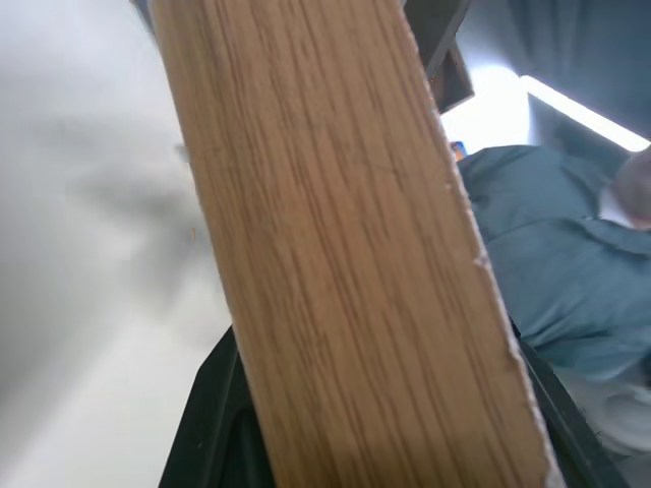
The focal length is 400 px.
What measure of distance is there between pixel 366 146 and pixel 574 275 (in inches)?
29.90

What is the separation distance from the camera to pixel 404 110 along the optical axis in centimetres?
6.2

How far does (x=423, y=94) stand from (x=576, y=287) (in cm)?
75.0

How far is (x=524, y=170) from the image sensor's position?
0.814 m

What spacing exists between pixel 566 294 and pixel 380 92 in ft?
2.434

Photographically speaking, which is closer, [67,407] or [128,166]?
[67,407]

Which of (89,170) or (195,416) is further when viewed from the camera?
(89,170)

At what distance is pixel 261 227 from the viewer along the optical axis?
0.203ft

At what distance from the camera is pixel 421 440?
0.057 m

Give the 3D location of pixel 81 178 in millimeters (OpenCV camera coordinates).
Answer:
(-159, -44, 260)

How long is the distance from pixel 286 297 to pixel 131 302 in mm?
225

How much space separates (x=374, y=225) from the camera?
0.197 feet

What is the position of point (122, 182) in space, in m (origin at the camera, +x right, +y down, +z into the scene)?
(-0.151, -0.047, 0.299)

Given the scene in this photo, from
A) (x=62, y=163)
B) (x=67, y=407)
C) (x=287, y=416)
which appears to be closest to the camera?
(x=287, y=416)

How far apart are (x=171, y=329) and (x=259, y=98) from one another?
9.64 inches

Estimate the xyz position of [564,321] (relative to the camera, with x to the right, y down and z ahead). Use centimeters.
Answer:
(40.1, 12.8, 66.7)

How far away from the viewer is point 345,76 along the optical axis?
0.062m

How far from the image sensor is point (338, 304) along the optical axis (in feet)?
0.195

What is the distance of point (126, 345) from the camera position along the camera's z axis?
9.14 inches

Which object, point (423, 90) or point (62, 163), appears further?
point (62, 163)

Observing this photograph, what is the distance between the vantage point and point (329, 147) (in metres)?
0.062

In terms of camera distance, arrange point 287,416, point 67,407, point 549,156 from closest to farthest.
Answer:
point 287,416, point 67,407, point 549,156

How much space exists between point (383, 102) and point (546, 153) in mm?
931
